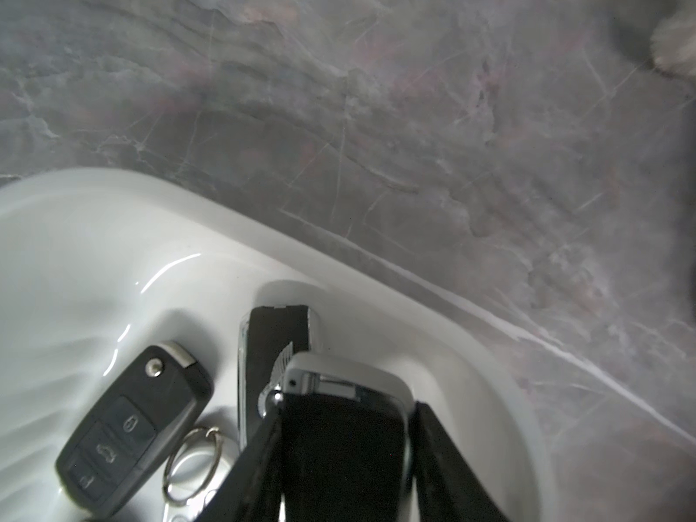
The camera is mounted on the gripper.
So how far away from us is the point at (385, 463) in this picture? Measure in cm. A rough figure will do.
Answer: 8 cm
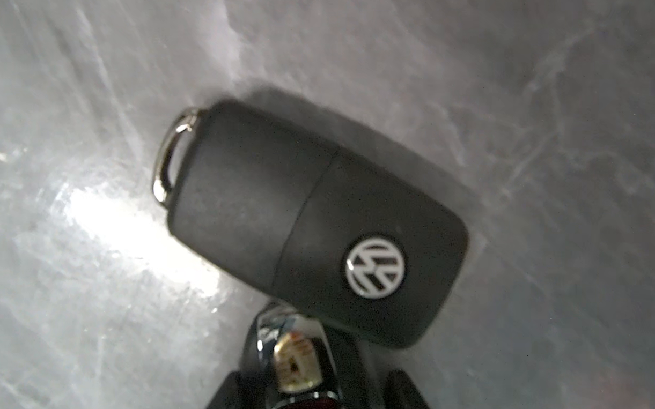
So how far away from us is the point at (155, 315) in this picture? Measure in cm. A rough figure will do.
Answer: 9 cm
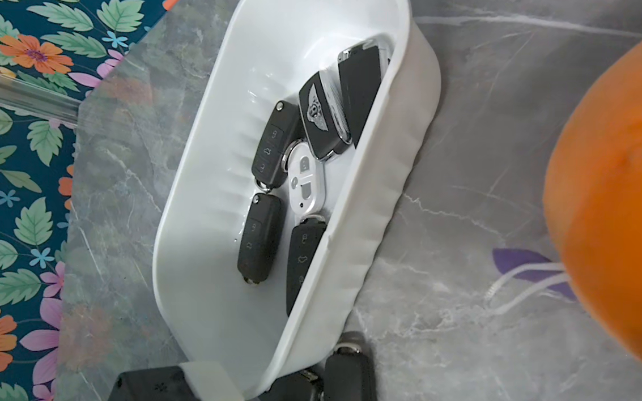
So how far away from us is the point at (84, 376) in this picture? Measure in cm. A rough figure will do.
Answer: 52 cm
